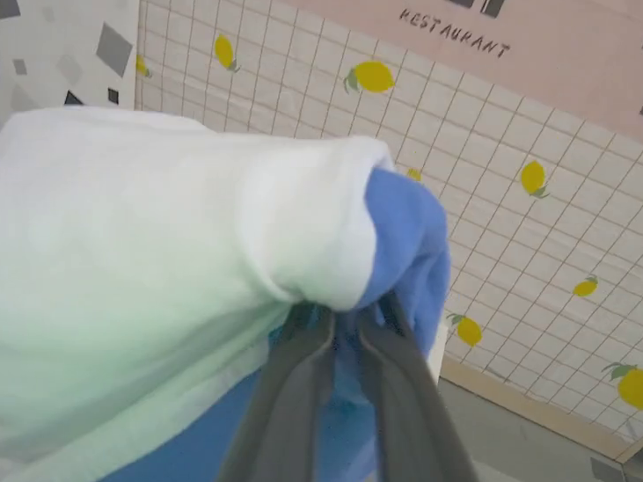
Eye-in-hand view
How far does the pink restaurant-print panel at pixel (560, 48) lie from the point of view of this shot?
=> 0.623m
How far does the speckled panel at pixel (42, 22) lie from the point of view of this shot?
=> 0.919m
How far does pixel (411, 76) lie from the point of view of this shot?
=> 0.714m
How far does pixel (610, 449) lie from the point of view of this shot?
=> 0.905m
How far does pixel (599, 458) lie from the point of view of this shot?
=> 0.911m
